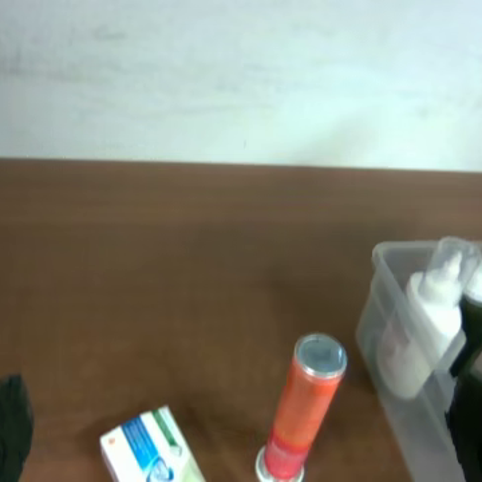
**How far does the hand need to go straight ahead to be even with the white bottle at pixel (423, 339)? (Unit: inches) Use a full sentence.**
Moving straight along its axis, the tool tip reaches the level of the white bottle at pixel (423, 339) after 6.8 in.

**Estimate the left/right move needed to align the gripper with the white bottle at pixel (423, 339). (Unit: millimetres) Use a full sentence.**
The lateral offset of the white bottle at pixel (423, 339) from the gripper fingertips is 126 mm to the right.

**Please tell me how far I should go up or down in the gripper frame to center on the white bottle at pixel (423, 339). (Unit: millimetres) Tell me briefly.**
Move the gripper 122 mm down.

